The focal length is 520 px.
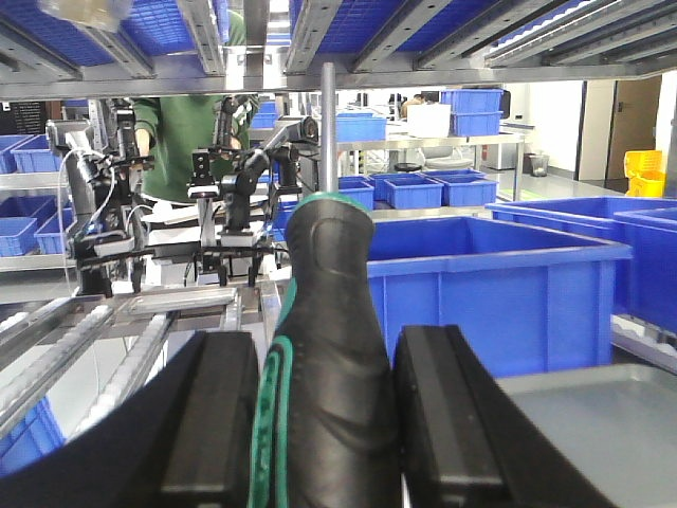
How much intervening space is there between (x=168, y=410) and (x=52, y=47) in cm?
100.2

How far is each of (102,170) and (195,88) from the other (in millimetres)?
266

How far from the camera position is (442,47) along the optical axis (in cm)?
101.8

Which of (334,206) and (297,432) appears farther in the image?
(334,206)

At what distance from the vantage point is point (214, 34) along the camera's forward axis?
809 millimetres

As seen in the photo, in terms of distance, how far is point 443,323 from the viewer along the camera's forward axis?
0.61 meters

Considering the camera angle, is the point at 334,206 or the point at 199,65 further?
the point at 199,65

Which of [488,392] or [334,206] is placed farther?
[334,206]

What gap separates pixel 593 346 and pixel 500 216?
2.095ft

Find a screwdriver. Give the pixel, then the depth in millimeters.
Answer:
(330, 350), 106 millimeters

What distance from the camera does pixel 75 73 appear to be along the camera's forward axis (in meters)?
1.04

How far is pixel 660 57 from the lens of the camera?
116.0 cm

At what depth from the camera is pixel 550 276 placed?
622mm

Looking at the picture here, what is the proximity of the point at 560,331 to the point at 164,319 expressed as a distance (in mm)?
769

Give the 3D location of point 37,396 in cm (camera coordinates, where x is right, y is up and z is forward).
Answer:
(-42.0, -23.7, 75.6)

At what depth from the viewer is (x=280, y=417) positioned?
96mm

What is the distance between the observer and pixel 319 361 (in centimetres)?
10.4

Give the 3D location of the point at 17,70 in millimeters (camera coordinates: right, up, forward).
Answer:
(-605, 316, 1017)
